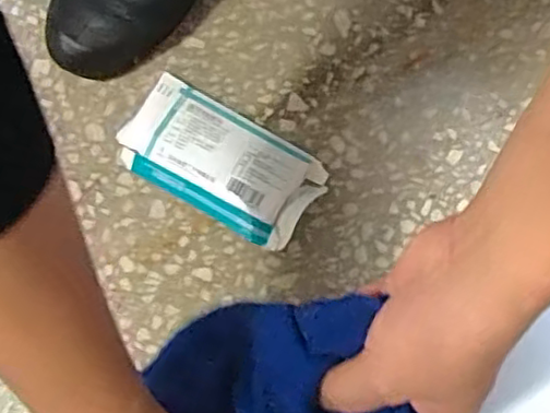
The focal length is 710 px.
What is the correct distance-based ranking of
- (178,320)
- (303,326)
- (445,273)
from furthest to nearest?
(178,320) → (303,326) → (445,273)

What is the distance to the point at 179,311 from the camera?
50.5 cm

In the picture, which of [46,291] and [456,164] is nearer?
[46,291]

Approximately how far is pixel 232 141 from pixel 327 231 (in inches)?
3.75

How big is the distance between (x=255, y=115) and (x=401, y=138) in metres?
0.111

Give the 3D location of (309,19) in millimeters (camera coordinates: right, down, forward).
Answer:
(27, -146, 550)

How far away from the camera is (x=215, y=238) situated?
51.7 cm

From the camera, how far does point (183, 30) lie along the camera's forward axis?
1.821 ft

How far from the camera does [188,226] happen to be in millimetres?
520

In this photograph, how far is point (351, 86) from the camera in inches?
21.07

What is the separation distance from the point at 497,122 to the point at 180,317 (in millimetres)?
272

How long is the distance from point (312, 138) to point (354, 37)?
8.7 centimetres

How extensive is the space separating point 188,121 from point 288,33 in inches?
4.20

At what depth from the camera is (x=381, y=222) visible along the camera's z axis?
51.1 centimetres

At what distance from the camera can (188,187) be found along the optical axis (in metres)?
0.515

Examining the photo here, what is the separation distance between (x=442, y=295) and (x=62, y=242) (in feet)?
0.498

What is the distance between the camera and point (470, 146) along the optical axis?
519 mm

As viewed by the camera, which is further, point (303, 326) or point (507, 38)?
point (507, 38)

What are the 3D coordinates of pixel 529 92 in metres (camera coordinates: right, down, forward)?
(0.193, -0.086, 0.526)

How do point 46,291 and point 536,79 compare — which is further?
point 536,79

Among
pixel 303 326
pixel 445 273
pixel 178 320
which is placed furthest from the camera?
pixel 178 320

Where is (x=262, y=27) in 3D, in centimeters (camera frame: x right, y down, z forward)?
(-1.0, -13.9, 54.9)

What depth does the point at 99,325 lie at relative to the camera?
0.295 m
